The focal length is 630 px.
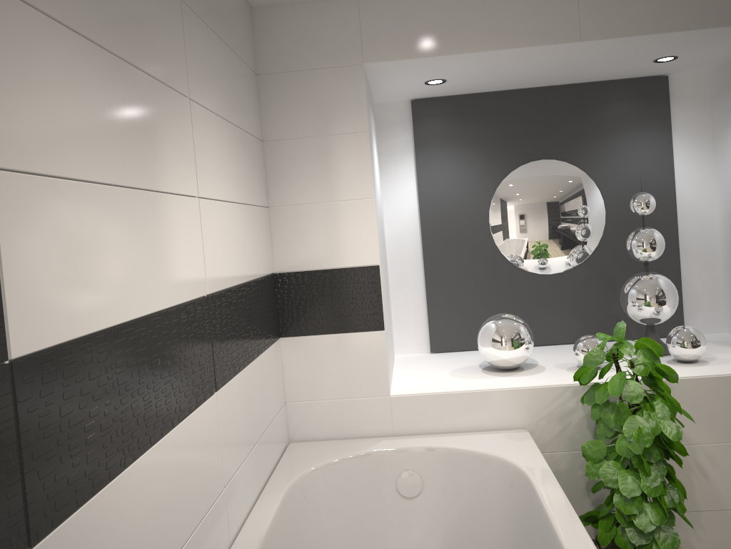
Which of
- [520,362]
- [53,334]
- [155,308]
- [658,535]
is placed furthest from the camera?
[520,362]

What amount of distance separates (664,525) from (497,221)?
1.66 metres

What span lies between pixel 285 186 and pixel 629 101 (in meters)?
1.94

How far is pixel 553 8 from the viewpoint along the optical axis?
8.45 ft

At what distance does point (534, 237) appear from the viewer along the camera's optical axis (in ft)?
11.1

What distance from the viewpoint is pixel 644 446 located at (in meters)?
2.23

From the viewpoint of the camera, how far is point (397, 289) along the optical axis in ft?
11.5

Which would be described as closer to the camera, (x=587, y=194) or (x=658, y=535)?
(x=658, y=535)

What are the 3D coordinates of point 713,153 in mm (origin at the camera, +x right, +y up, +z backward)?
(1852, 533, -3367)

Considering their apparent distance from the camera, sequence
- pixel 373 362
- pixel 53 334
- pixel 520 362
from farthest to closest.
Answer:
pixel 520 362
pixel 373 362
pixel 53 334

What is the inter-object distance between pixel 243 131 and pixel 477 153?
4.96 ft

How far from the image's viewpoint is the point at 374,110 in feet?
11.0

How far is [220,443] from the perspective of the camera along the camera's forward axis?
5.96 feet

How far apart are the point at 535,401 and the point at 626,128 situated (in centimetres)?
162

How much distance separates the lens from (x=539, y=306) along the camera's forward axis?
344cm

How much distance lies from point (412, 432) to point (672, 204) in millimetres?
1888

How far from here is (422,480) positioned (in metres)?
2.52

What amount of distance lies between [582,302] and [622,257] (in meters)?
0.31

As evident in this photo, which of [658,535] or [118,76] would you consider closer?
[118,76]

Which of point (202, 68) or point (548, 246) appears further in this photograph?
point (548, 246)

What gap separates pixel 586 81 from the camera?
337cm

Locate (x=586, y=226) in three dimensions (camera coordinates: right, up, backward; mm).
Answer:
(1177, 146, -3371)

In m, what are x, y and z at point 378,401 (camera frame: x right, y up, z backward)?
(0.06, -0.63, -2.69)
